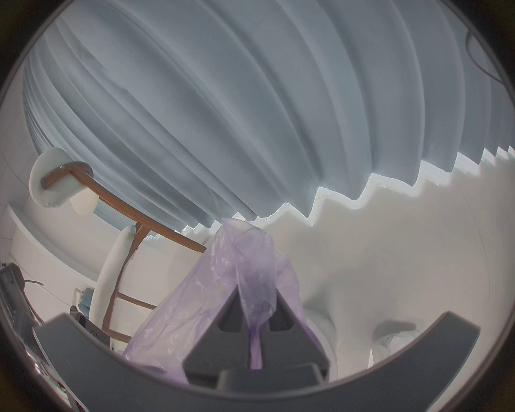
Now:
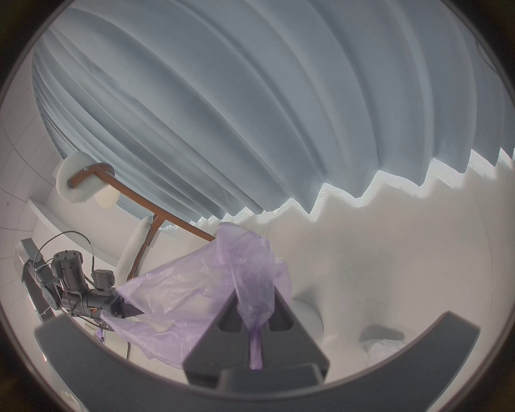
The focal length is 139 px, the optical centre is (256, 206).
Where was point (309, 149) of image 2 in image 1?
[309, 151]
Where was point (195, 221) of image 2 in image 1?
[180, 230]
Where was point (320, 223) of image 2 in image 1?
[317, 226]
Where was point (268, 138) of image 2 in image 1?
[272, 138]
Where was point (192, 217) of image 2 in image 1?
[176, 226]
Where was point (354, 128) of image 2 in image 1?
[357, 132]
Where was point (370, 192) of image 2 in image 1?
[365, 194]
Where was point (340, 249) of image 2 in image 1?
[341, 251]
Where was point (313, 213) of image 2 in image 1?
[311, 217]
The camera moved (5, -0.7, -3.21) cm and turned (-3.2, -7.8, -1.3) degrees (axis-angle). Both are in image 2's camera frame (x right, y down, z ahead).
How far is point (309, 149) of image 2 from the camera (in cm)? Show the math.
Same point in image 1: (309, 151)
Lens distortion: too large to triangulate
Depth ~ 37.6 cm
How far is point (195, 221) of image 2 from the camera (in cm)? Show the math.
Same point in image 1: (180, 230)
Lens distortion: too large to triangulate
Depth ~ 109.6 cm
